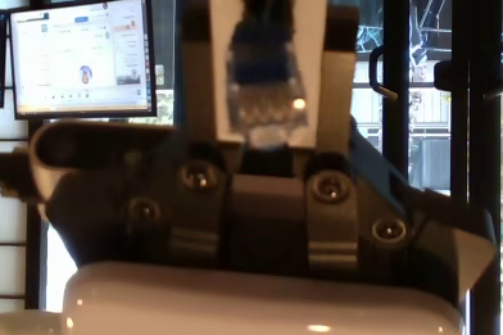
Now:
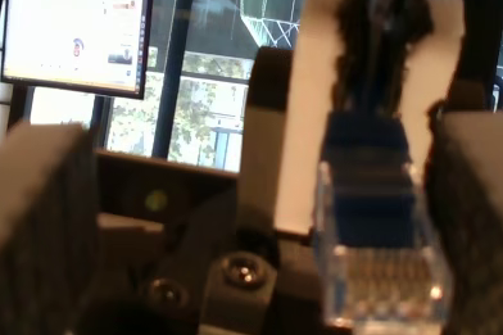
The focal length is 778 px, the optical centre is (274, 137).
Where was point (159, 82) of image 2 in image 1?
[170, 98]
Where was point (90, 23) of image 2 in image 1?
[94, 49]
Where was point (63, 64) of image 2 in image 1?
[74, 93]
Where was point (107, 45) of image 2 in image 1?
[113, 68]
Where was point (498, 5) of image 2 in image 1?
out of view
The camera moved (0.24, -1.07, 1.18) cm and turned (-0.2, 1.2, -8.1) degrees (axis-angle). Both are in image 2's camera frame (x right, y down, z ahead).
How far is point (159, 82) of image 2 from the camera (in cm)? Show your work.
Same point in image 1: (170, 98)
Lens distortion: small
With the camera's turn undone = (170, 98) rotated by (0.2, -1.2, 8.1) degrees = (160, 80)
Shift in y = 80 − 82 = -2 px, too small to triangulate
Depth ≈ 321.8 cm
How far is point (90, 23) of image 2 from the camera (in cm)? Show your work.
Same point in image 1: (94, 49)
Lens distortion: small
With the camera's turn undone = (94, 49) rotated by (0.2, -1.2, 8.1) degrees = (91, 20)
Shift in y = 20 − 23 = -3 px, too small to triangulate
Depth ≈ 222.4 cm
